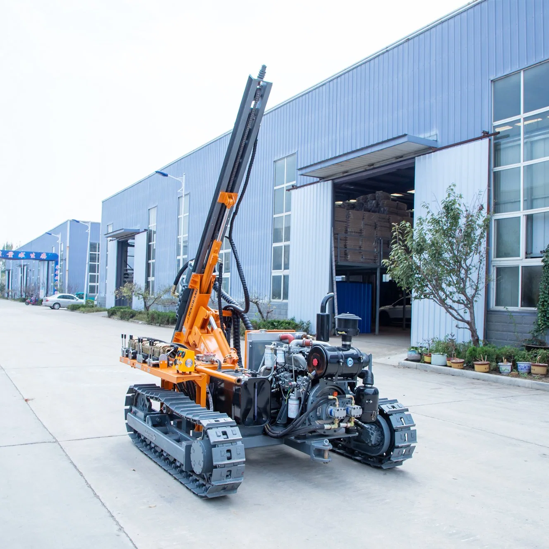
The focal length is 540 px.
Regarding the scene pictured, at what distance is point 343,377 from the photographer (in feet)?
16.5

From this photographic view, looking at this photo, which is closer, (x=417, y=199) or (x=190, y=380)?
(x=190, y=380)

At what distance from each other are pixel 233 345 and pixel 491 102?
11417 millimetres

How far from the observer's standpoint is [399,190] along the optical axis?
24453 mm

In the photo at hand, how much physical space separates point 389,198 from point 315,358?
18.8 m

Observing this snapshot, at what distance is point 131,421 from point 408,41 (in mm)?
15577

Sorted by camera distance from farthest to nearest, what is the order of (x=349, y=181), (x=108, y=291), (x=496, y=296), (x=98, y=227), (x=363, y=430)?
1. (x=98, y=227)
2. (x=108, y=291)
3. (x=349, y=181)
4. (x=496, y=296)
5. (x=363, y=430)

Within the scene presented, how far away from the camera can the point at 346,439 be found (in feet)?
19.6

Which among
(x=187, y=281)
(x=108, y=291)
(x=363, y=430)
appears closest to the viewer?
(x=363, y=430)

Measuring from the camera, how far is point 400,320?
2923 cm

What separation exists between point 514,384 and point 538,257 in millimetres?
3685

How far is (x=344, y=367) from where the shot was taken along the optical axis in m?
4.88

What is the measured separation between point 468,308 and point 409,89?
7.69 meters

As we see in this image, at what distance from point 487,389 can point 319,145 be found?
13.0 metres

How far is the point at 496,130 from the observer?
14438mm

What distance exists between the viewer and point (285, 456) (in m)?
6.05

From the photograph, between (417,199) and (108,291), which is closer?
(417,199)

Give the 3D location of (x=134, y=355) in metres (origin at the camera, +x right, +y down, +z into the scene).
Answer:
(-1.73, 1.00, 6.62)

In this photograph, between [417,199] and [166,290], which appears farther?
[166,290]

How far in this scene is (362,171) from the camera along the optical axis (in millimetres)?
18453

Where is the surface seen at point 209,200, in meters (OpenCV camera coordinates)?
(-3.58, -4.06, 29.52)

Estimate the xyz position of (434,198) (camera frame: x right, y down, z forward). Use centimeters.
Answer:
(468, -221, 1565)

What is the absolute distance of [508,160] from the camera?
1417 cm
